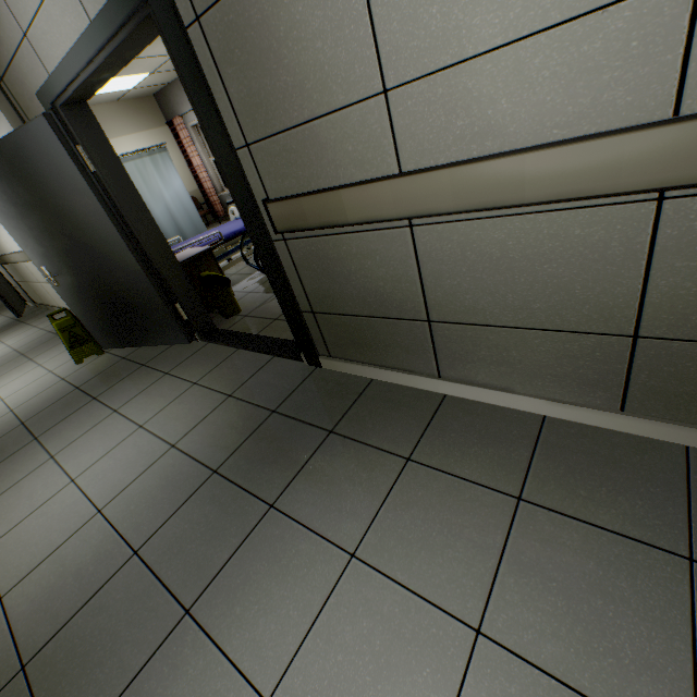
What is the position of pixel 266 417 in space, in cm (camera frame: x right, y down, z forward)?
(-54, 45, 228)

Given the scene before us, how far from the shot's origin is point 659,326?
3.97ft

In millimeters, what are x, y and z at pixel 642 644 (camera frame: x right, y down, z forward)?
(827, 833, 982)

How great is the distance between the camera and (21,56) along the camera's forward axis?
239cm

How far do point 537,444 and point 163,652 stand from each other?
67.8 inches

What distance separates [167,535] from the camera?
5.73ft

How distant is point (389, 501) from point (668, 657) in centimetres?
93

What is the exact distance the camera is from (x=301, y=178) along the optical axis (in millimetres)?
1686

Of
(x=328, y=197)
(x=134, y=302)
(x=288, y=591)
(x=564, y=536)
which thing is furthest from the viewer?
(x=134, y=302)

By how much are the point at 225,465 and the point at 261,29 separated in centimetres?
207

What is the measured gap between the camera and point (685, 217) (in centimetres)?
101

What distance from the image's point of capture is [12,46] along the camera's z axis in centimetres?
238

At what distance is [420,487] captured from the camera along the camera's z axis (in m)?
1.56

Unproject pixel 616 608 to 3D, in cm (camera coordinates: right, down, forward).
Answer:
(81, 79, 106)

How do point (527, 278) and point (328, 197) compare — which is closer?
point (527, 278)

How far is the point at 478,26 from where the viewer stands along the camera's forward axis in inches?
39.9

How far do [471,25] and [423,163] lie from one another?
15.7 inches

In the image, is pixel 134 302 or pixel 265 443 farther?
pixel 134 302

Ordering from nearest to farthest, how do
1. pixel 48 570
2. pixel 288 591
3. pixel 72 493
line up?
pixel 288 591
pixel 48 570
pixel 72 493

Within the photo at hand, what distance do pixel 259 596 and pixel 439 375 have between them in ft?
4.36

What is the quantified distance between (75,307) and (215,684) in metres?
3.97

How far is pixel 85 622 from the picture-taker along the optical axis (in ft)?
4.91

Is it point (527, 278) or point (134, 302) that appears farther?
point (134, 302)
